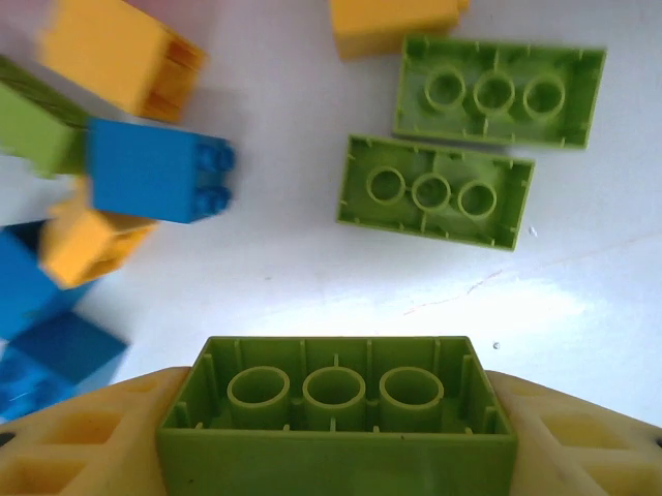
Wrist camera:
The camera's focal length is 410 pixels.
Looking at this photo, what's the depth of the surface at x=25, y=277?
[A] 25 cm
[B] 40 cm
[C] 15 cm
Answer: C
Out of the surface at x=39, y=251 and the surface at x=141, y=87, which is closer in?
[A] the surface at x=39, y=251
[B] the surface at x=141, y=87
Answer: B
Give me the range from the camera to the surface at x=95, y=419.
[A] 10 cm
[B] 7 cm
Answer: B
